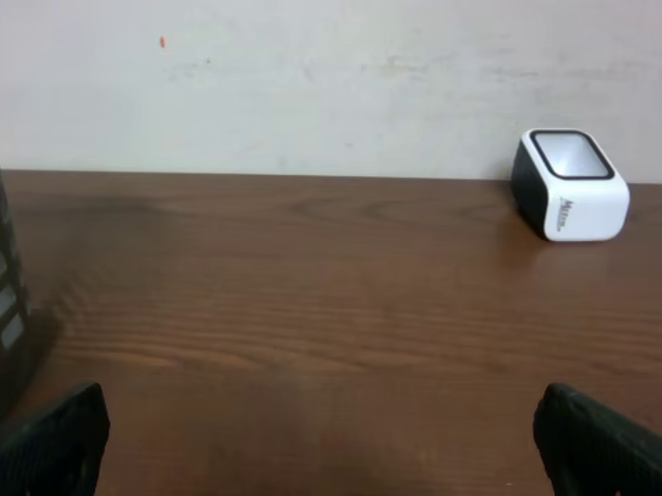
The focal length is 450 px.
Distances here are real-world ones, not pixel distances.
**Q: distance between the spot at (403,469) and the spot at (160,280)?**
Approximately 10.3 inches.

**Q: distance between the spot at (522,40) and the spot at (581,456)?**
Approximately 21.8 inches.

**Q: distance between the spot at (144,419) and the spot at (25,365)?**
Approximately 3.7 inches.

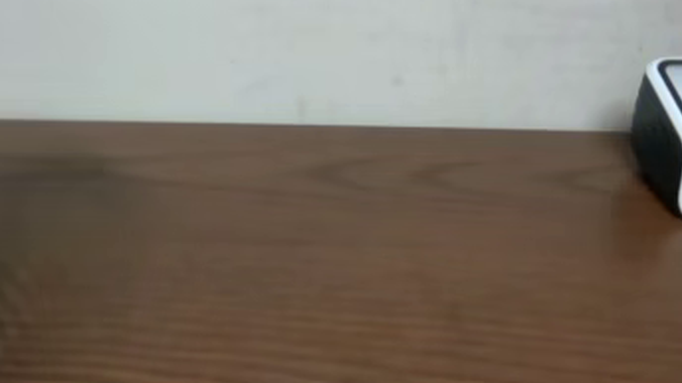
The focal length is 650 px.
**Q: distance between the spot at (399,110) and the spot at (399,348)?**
Approximately 11.8 inches.

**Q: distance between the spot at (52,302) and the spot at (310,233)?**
Approximately 6.6 inches.

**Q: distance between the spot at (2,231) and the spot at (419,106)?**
Approximately 14.0 inches.

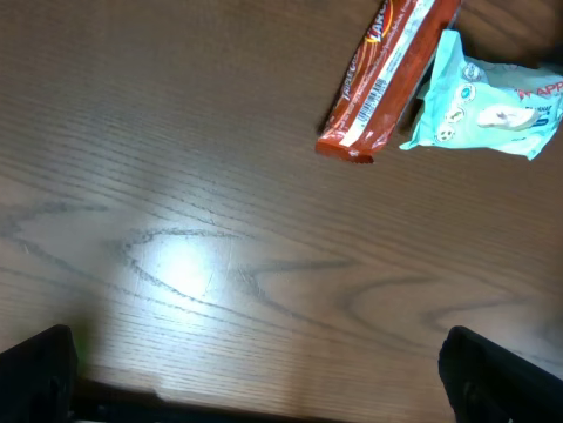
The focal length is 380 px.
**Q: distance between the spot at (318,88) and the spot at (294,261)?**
Approximately 5.8 inches.

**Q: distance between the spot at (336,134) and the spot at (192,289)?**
Approximately 7.1 inches.

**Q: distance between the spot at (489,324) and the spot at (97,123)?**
Approximately 16.6 inches.

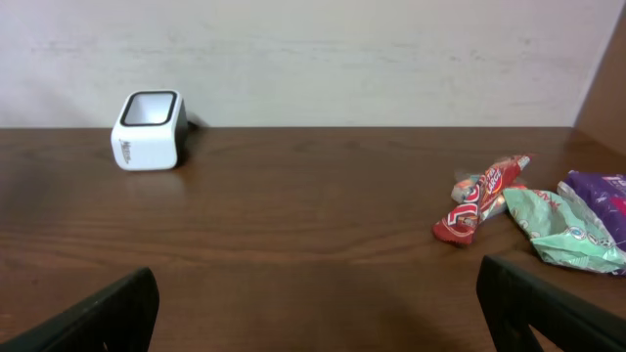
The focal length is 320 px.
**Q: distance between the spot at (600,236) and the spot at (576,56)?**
Approximately 16.4 inches.

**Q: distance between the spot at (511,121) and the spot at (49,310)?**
Approximately 29.3 inches.

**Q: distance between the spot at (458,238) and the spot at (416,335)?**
Approximately 4.7 inches.

